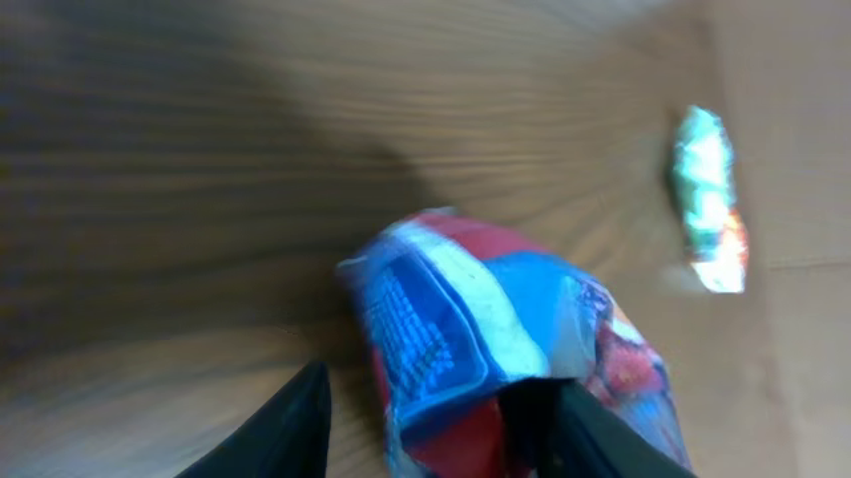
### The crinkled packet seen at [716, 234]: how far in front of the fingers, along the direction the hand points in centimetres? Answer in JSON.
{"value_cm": 31.7}

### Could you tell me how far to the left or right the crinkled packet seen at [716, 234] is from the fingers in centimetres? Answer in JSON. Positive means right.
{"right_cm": 28.9}

